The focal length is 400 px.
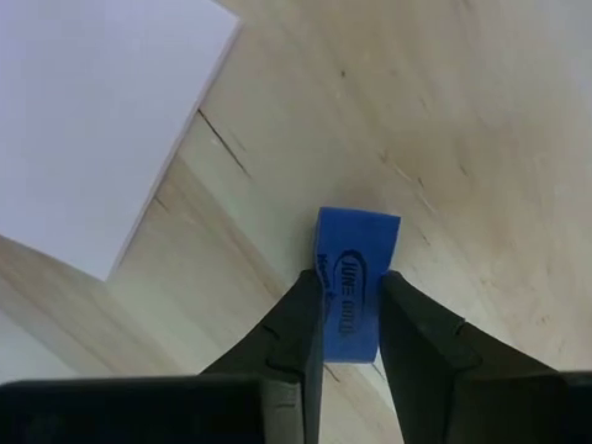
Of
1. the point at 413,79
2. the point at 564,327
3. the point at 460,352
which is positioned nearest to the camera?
the point at 460,352

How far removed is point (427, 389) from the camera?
2.73 inches

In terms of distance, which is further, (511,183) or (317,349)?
(511,183)

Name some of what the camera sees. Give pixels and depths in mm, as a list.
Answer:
- blue eraser (354, 247): 99 mm

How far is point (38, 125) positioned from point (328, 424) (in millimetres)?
116

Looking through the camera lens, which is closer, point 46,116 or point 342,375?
point 46,116

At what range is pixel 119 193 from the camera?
9.8 cm

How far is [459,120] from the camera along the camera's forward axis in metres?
0.093

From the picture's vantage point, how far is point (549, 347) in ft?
0.373

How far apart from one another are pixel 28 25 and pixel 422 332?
101 mm

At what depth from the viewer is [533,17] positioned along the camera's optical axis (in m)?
0.084

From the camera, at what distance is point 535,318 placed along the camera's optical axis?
11.1 cm

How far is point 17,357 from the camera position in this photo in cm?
12.3

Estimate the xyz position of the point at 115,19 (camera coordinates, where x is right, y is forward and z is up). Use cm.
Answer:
(-3.8, 8.6, 4.3)

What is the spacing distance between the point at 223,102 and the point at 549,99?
0.076 metres

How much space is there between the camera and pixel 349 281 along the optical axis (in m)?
0.102

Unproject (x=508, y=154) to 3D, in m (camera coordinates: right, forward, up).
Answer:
(0.052, 0.095, 0.016)
